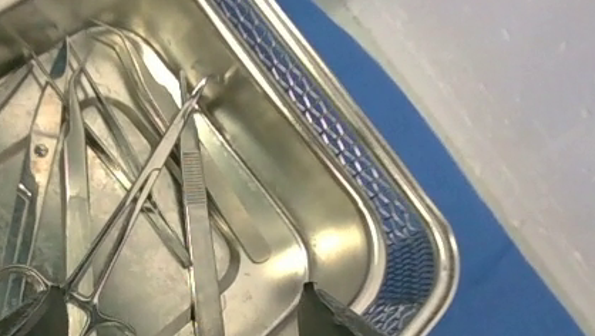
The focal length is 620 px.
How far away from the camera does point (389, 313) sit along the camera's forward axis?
0.695ft

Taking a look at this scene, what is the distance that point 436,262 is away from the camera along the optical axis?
21.4 cm

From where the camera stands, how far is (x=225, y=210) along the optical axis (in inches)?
9.87

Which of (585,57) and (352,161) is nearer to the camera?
(352,161)

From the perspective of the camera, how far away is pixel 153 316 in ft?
0.74

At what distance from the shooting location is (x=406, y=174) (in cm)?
21.8

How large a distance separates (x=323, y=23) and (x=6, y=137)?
153 millimetres

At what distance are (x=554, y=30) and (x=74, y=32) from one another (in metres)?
0.20

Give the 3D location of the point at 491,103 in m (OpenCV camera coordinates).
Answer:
(0.091, -0.030, 0.323)

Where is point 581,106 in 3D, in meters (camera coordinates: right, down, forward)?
(0.120, -0.025, 0.294)

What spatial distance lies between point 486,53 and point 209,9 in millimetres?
144

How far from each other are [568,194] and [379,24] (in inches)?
4.89

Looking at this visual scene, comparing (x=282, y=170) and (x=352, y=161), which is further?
(x=282, y=170)

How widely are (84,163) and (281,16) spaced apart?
0.298ft

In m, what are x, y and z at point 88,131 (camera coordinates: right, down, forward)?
(-0.082, -0.015, 0.235)

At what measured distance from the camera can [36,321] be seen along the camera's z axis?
108 millimetres

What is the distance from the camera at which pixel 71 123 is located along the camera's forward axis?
0.23m

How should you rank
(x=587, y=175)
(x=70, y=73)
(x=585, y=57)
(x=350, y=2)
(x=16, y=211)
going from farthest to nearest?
(x=350, y=2) → (x=587, y=175) → (x=585, y=57) → (x=70, y=73) → (x=16, y=211)

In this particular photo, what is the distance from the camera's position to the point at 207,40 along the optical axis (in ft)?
0.78

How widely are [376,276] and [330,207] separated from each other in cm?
3.3

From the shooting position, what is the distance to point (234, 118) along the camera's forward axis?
25.2 cm

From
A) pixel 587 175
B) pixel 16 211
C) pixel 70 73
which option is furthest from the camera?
pixel 587 175
